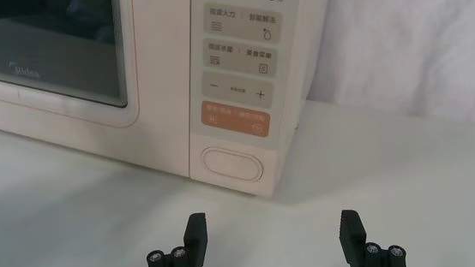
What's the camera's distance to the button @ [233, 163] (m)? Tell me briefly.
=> The depth of the button @ [233, 163] is 0.298 metres.
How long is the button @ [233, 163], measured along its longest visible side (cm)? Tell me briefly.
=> The maximum extent of the button @ [233, 163] is roughly 5.5 centimetres.
